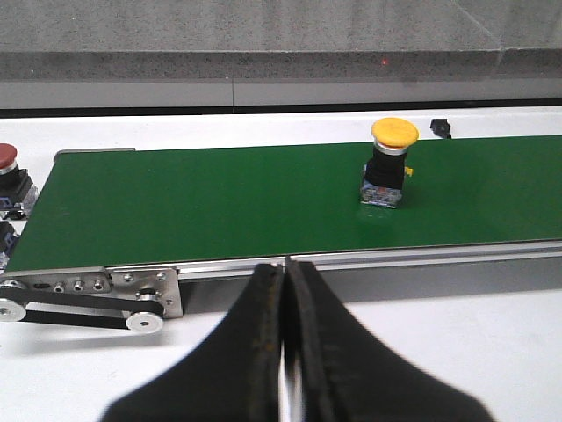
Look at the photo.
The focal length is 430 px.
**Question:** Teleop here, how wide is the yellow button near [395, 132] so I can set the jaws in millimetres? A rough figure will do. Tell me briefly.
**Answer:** Roughly 39 mm.

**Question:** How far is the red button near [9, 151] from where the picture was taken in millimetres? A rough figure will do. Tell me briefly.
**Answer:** I'd estimate 428 mm.

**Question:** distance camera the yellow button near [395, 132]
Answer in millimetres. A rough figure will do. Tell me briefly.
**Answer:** I'd estimate 361 mm.

